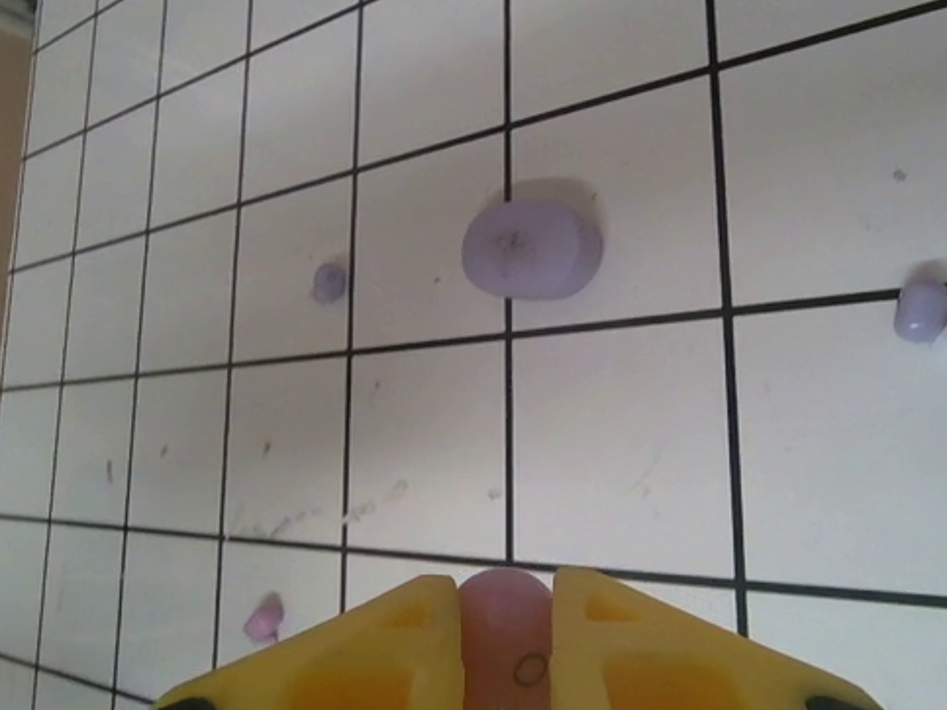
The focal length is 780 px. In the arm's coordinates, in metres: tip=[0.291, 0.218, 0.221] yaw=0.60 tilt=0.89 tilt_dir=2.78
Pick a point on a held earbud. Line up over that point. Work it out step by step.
Held earbud: pixel (504, 648)
Spot straight below the gripper: (506, 617)
Gap right in the image ≈ 0.002 m
Gap up in the image ≈ -0.002 m
Image right, in the arm's axes = (cos(yaw), sin(yaw)) = (cos(0.60), sin(0.60)) = (0.825, 0.565)
Image up, in the arm's axes = (-sin(yaw), cos(yaw)) = (-0.565, 0.825)
Move = gap right · image right + gap up · image up = 0.002 · (0.825, 0.565) + (-0.002) · (-0.565, 0.825) = (0.003, -0.001) m
New position = tip + move = (0.291, 0.218) + (0.003, -0.001) = (0.294, 0.217) m
Length of the move = √(0.003² + (-0.001)²) = 0.003 m
Already lined up (within 0.02 m)? 0.003 < 0.02, so yes
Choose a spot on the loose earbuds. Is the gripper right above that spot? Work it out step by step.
Loose earbuds: pixel (922, 310)
Spot straight below the gripper: (506, 617)
Gap right in the image ≈ 0.029 m
Gap up in the image ≈ 0.072 m
Image right, in the arm's axes = (cos(yaw), sin(yaw)) = (cos(0.60), sin(0.60)) = (0.825, 0.565)
Image up, in the arm's axes = (-sin(yaw), cos(yaw)) = (-0.565, 0.825)
Move = gap right · image right + gap up · image up = 0.029 · (0.825, 0.565) + 0.072 · (-0.565, 0.825) = (-0.017, 0.076) m
New position = tip + move = (0.291, 0.218) + (-0.017, 0.076) = (0.274, 0.294) m
Length of the move = √((-0.017)² + 0.076²) = 0.078 m
Lined up (within 0.02 m)? 0.078 ≥ 0.02, so no
